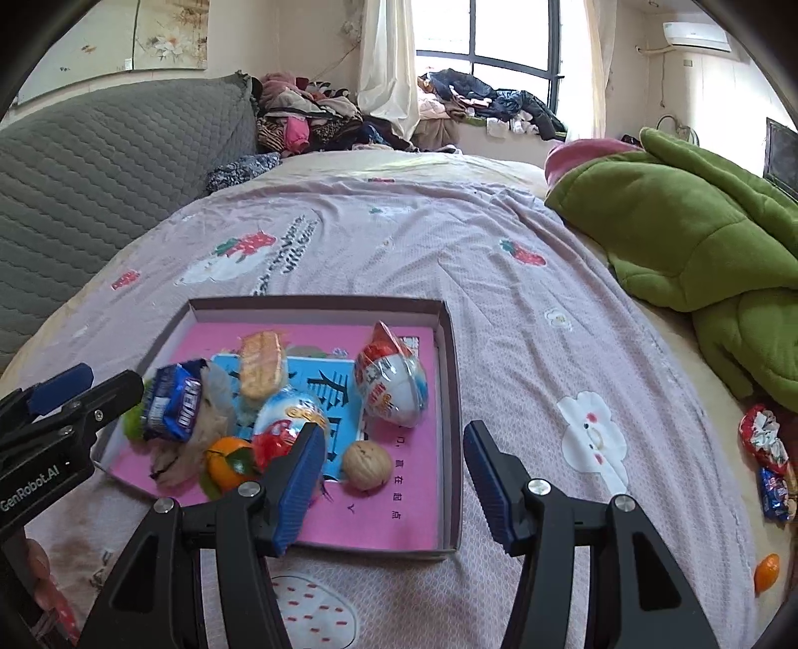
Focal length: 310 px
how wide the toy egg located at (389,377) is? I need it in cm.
5.9 cm
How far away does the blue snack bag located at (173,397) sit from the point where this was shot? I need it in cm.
16.7 cm
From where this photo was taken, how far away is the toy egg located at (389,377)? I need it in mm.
198 mm
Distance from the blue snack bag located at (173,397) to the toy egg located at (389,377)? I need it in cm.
15.1 cm
